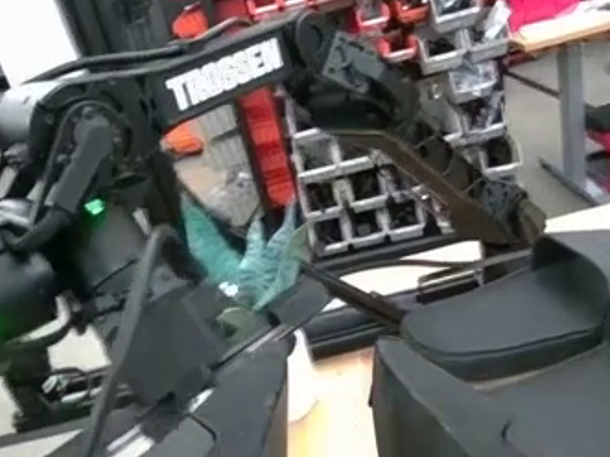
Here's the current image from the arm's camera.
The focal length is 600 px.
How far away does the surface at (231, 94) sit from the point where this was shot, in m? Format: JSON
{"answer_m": 0.386}
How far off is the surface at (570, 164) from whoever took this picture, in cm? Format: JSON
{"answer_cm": 269.0}
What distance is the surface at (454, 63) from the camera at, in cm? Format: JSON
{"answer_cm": 216.2}
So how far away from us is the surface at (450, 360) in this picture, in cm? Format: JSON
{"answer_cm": 39.3}
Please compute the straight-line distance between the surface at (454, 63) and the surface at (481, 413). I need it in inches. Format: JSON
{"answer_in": 87.8}
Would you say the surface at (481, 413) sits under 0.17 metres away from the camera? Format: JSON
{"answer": true}
